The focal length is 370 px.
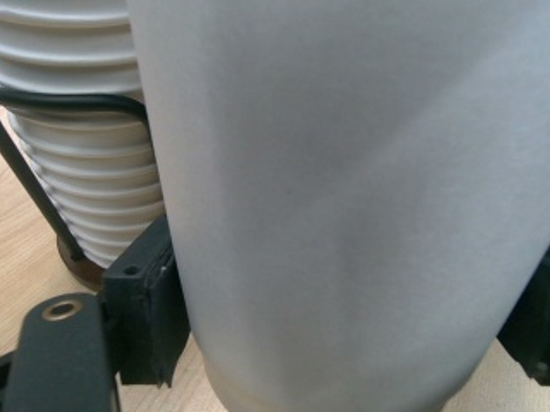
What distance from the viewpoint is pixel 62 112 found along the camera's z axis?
0.461 ft

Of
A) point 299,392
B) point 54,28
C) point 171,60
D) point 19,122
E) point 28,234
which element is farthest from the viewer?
point 28,234

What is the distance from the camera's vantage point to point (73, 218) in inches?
7.67

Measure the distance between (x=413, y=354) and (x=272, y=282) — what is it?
2.8 centimetres

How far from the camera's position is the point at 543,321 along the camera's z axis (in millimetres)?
70

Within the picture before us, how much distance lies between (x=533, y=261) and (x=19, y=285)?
257 millimetres

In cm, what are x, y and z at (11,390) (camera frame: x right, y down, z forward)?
(-3.5, 2.5, 5.1)

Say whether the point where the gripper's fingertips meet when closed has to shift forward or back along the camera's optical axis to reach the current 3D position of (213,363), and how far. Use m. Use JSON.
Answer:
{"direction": "back", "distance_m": 0.035}

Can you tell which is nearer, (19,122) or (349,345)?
(349,345)

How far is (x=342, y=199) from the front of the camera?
0.047 m

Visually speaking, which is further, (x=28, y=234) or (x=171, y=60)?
(x=28, y=234)

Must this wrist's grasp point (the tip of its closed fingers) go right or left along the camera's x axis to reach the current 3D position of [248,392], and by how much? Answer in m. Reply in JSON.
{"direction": "left", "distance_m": 0.020}

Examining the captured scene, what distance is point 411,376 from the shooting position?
0.065m

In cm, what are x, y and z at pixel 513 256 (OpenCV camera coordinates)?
(3.6, 0.8, 5.4)

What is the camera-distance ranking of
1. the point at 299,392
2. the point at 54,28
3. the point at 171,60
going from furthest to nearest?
the point at 54,28 → the point at 299,392 → the point at 171,60

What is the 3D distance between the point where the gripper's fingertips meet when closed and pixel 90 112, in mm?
98

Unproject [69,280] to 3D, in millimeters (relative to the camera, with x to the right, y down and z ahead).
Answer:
(-123, 45, 229)

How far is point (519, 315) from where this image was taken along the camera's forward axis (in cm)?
7.5

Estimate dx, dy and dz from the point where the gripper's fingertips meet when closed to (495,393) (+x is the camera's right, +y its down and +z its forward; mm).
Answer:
(101, 92, 76)

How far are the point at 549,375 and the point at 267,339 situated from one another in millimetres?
59

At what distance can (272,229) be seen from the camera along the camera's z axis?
0.171 feet

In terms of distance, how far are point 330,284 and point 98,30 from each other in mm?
122

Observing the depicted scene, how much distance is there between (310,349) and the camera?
6.2cm

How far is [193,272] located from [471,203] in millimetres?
46

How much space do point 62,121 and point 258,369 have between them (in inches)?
5.05

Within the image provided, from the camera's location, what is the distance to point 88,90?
0.139 meters

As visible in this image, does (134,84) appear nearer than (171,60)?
No
